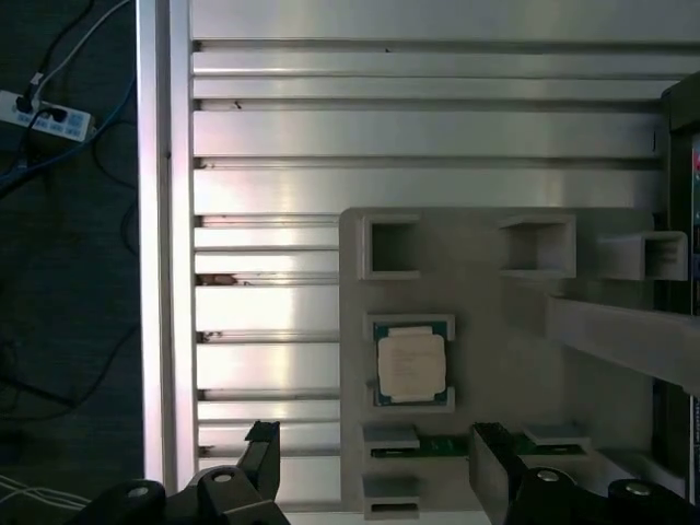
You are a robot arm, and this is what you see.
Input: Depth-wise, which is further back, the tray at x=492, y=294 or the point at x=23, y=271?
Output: I think the point at x=23, y=271.
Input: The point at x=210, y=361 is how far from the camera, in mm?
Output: 295 mm.
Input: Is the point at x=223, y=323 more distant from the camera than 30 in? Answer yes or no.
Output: no
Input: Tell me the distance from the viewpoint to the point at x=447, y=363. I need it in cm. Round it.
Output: Depth: 29 cm.
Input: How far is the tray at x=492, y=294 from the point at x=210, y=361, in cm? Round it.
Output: Estimated: 20 cm.
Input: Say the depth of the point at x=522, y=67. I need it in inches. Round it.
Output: About 12 in from the camera.
